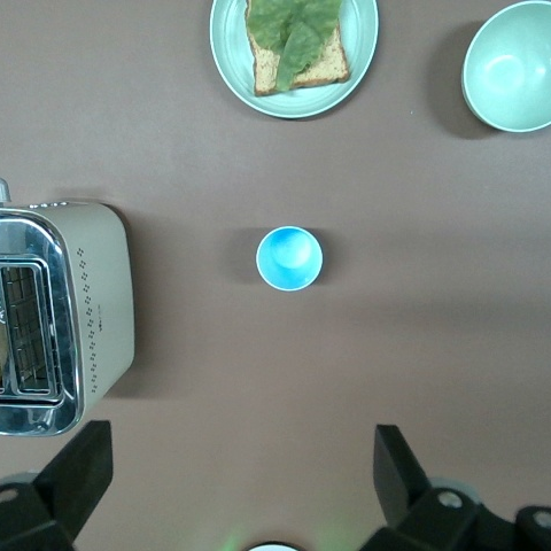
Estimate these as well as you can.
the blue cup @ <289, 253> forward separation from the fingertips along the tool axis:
44.1 cm
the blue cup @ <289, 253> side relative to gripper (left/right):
right
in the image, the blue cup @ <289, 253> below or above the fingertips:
above
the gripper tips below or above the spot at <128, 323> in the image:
below
